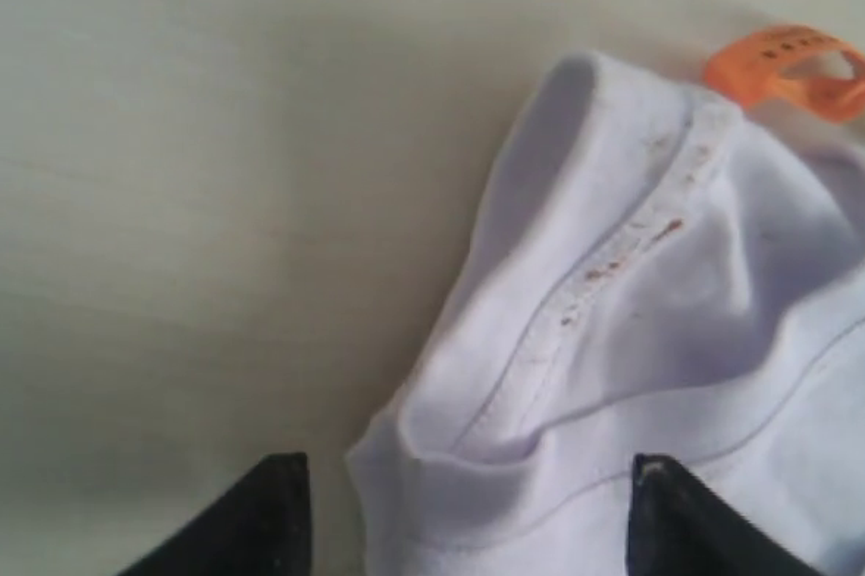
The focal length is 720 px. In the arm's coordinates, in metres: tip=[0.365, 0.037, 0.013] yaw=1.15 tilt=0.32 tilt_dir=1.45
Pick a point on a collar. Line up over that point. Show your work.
Collar: at (646, 231)
Spot straight below the gripper: (446, 457)
Gap right in the image: about 0.039 m
Gap up in the image: about 0.042 m
Image right, in the arm's axes = (cos(yaw), sin(yaw)) = (cos(1.15), sin(1.15)) = (0.408, 0.913)
Image up, in the arm's axes = (-sin(yaw), cos(yaw)) = (-0.913, 0.408)
Move = gap right * image right + gap up * image up = 0.039 * (0.408, 0.913) + 0.042 * (-0.913, 0.408) = (-0.022, 0.053) m
New position = tip + move = (0.365, 0.037) + (-0.022, 0.053) = (0.343, 0.090) m
Distance to move = sqrt((-0.022)^2 + 0.053^2) = 0.057 m
Lined up to begin with (within 0.02 m)? 0.057 >= 0.02, so no
